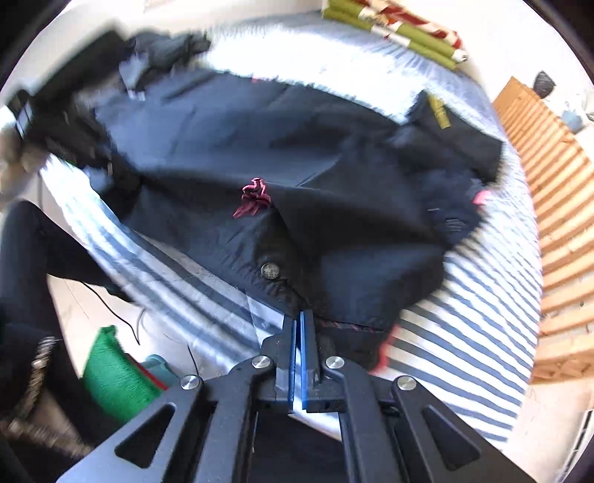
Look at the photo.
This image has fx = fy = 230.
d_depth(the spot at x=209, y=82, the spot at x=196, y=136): 7.0cm.
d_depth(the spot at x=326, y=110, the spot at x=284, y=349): 22.2cm.
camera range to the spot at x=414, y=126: 32.3cm.
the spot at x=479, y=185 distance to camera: 29.6cm.
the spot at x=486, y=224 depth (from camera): 29.4cm.
